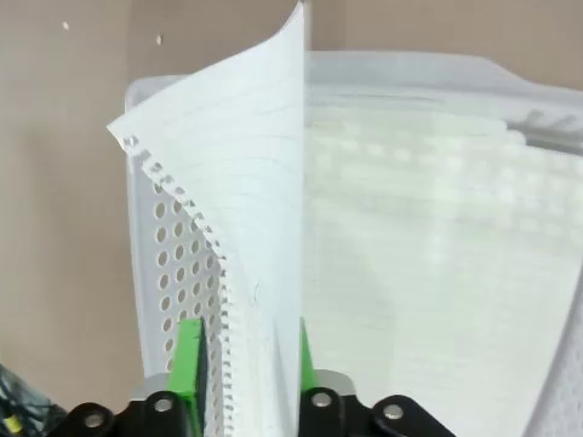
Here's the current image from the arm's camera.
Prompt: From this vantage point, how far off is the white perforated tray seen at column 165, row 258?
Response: about 20.7 centimeters

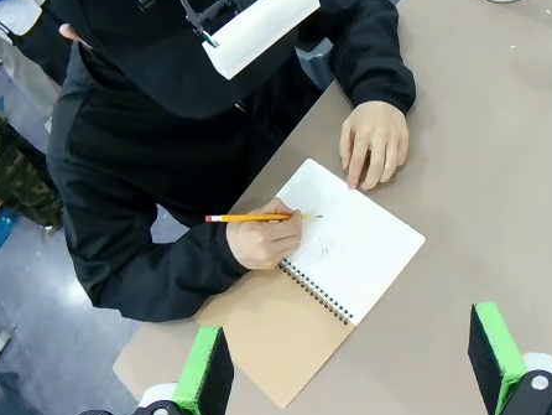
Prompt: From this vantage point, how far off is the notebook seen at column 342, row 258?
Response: about 56.7 centimeters

